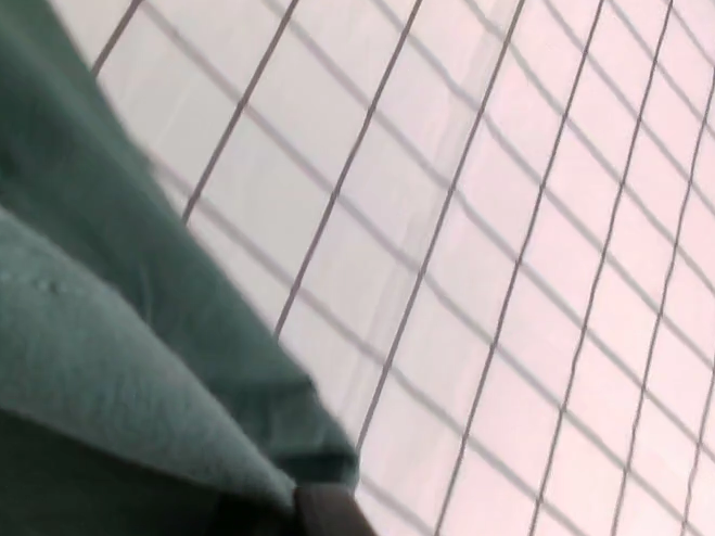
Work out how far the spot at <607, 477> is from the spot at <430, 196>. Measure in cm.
Approx. 14.3 cm
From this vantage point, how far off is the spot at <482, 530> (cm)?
Approx. 35.7 cm
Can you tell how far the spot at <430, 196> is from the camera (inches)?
Approx. 14.8 in
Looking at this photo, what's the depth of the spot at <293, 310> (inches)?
Approx. 12.5 in
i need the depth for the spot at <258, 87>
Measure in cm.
Approx. 32.5 cm
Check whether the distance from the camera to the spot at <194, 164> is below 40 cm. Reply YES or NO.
YES
